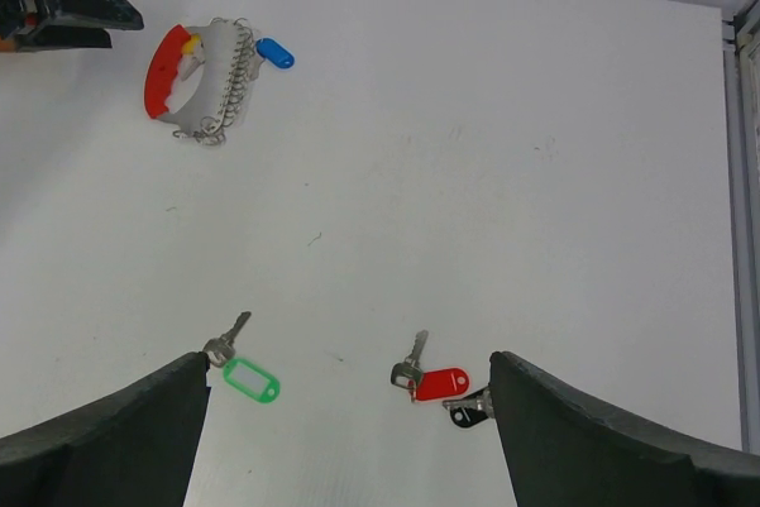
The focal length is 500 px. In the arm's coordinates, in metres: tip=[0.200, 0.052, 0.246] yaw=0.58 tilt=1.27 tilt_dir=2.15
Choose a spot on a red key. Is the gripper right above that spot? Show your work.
Red key: at (438, 381)
Spot straight below the gripper: (352, 445)
Offset right in the picture ~ 0.067 m
Offset up in the picture ~ 0.048 m
Picture right, in the arm's axes = (cos(yaw), sin(yaw)) = (cos(0.58), sin(0.58)) = (0.836, 0.548)
Picture up, in the arm's axes = (-sin(yaw), cos(yaw)) = (-0.548, 0.836)
Move = offset right * picture right + offset up * picture up = 0.067 * (0.836, 0.548) + 0.048 * (-0.548, 0.836) = (0.030, 0.077) m
Target = tip + move = (0.200, 0.052) + (0.030, 0.077) = (0.230, 0.129) m
Length of the move = sqrt(0.030**2 + 0.077**2) = 0.083 m
Lined up (within 0.02 m)? 0.083 >= 0.02, so no
